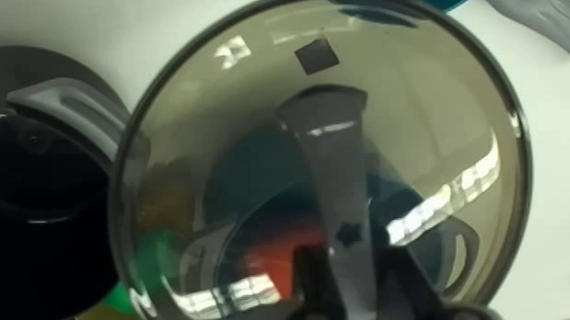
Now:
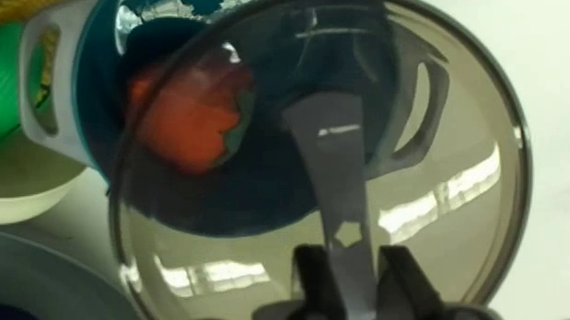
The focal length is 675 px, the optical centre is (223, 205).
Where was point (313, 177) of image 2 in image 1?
moved
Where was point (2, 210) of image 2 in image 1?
out of view
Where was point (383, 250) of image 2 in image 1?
moved
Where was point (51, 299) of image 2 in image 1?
out of view
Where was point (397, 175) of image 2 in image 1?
out of view
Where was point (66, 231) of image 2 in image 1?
out of view
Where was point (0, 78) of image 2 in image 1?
hidden
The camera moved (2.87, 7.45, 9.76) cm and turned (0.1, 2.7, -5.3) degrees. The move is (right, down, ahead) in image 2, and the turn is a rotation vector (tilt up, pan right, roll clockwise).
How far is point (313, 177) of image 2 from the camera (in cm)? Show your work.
Same point in image 1: it moved, so can't triangulate
Depth ≈ 17.0 cm
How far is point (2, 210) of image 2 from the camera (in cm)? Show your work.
Same point in image 1: out of view, so can't triangulate
Depth ≈ 25.1 cm
